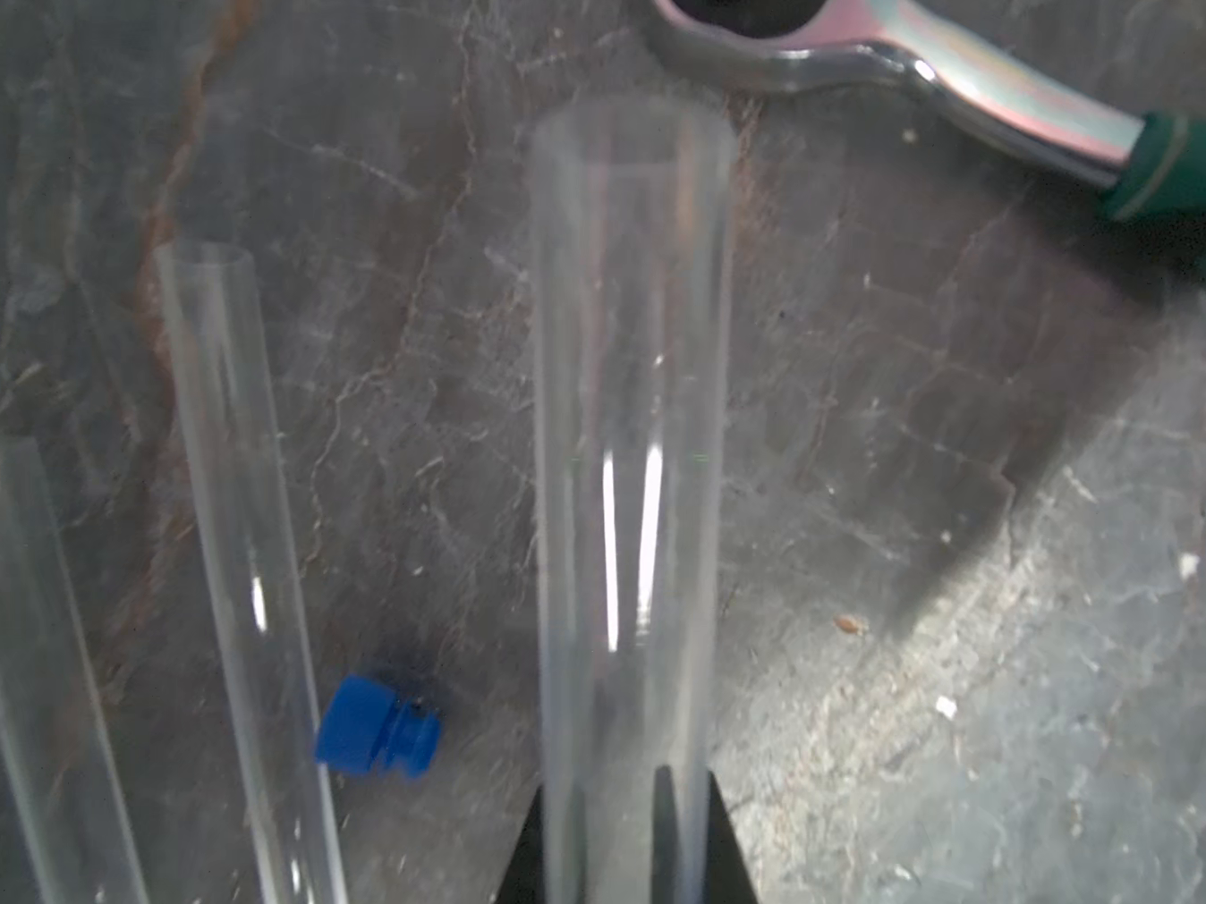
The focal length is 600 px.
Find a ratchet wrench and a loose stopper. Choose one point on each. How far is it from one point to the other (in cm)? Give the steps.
Ratchet wrench: pixel (1048, 130), depth: about 10.4 cm
Loose stopper: pixel (378, 724), depth: about 11.2 cm
Difference in the image plane: about 15.5 cm
Depth difference = 11.2 - 10.4 = 0.8 cm
Straight-line distance = sqrt(difference in the image plane^2 + depth difference^2) = sqrt(15.5^2 + 0.8^2) = 15.5 cm
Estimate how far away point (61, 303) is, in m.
0.119
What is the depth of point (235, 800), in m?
0.126
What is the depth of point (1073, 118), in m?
0.104
